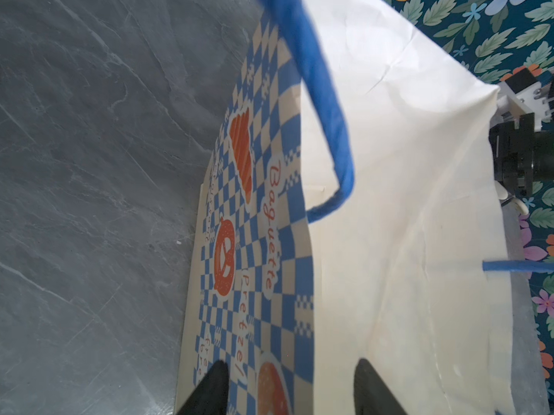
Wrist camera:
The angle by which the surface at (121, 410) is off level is 0°.
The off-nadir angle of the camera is 26°.
